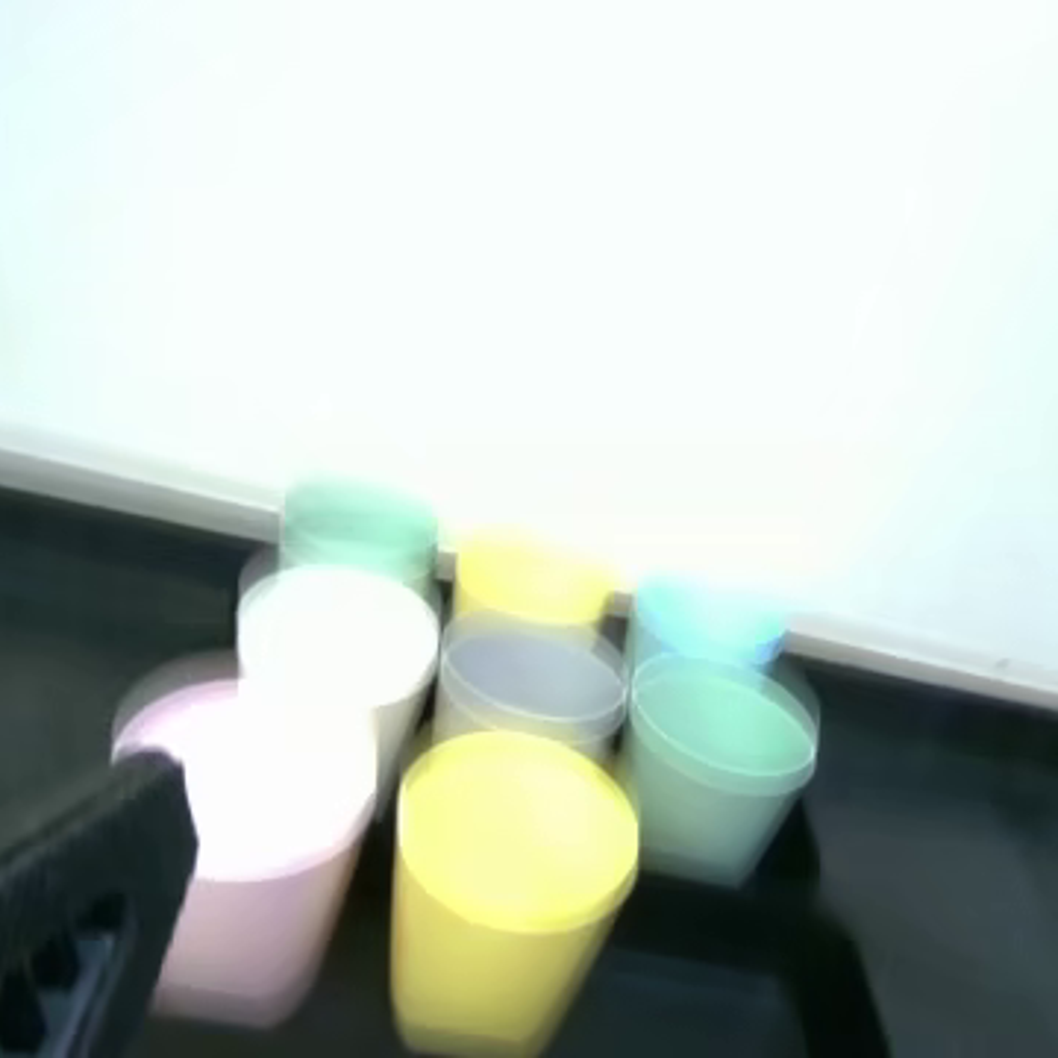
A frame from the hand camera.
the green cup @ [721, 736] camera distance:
40.5 centimeters
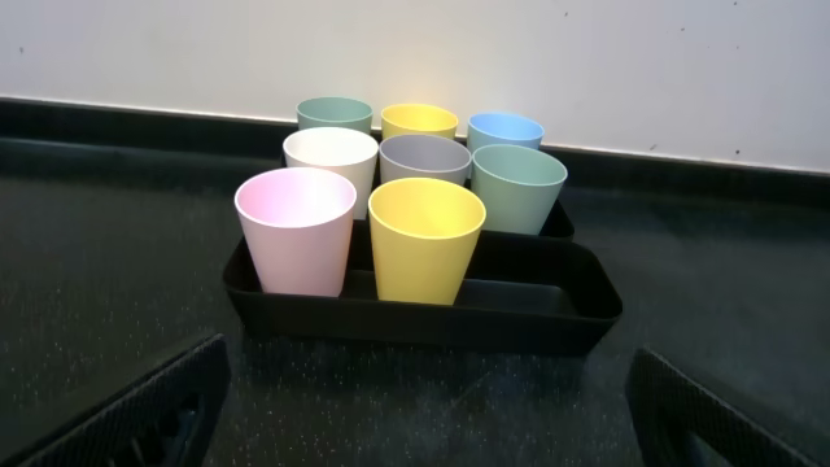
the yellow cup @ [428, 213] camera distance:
30.4 centimeters
